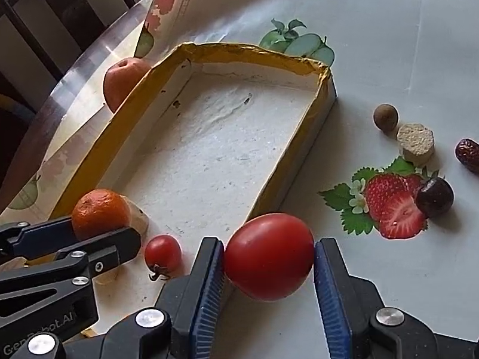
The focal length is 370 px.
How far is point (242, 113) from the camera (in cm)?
36.5
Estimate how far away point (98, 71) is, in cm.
61.3
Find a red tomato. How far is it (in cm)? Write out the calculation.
Pixel: (268, 259)
Endpoints: (239, 287), (303, 223)
Size in pixels = √((303 − 239)² + (287 − 223)²) = 91 px
True size ≈ 3.0 cm
Distance = focal length × true size ÷ size in pixels = 370 × 3.0 ÷ 91 = 12.2 cm
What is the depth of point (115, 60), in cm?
61.1
